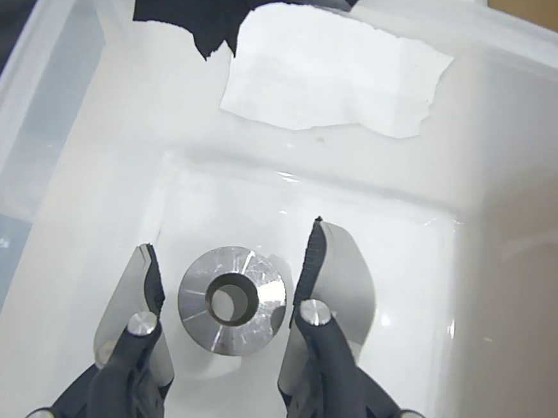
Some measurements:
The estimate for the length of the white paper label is 70 millimeters.
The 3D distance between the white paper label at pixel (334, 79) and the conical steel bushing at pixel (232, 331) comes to 94 millimeters.
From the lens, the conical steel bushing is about 105 millimeters away.
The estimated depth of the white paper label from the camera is 104 millimeters.
